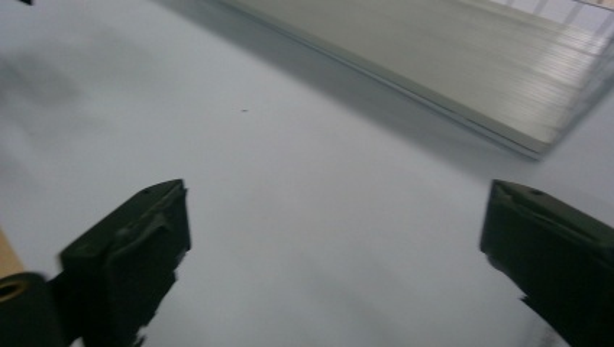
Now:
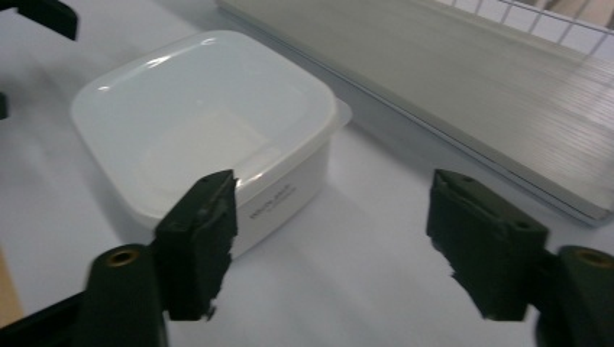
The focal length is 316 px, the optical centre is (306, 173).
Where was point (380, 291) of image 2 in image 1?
[357, 228]
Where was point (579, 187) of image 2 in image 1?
[525, 126]
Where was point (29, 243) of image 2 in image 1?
[27, 216]
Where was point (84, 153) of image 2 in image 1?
[70, 132]
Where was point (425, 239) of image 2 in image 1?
[395, 182]
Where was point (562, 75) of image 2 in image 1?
[511, 34]
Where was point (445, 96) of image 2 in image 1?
[408, 57]
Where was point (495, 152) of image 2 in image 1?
[454, 103]
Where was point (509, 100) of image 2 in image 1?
[464, 57]
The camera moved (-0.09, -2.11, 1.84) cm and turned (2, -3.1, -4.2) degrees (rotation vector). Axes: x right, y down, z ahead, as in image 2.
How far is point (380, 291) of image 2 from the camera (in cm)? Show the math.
In image 1: (357, 228)
Lens distortion: small
Without the rotation = (357, 228) rotated by (-2, 3.1, 4.2) degrees = (370, 244)
Shift in y = 244 − 291 = -47 px
Pixels from centre = 244 − 173 = 71 px
Depth = (focal length × move down − pixels from centre × move ahead) / shift = (316 × (-2.11) − 71 × 1.84) / (-47) = (-666.76 − 130.64) / (-47) = -797.4 / (-47) = 17.0 cm
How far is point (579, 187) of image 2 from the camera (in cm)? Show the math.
In image 1: (525, 126)
Lens distortion: small
Without the rotation = (525, 126) rotated by (-2, 3.1, 4.2) degrees = (553, 153)
Shift in y = 153 − 187 = -34 px
Pixels from centre = 153 − 173 = -20 px
Depth = (focal length × move down − pixels from centre × move ahead) / shift = (316 × (-2.11) − (-20) × 1.84) / (-34) = (-666.76 − (-36.8)) / (-34) = -629.96 / (-34) = 18.5 cm
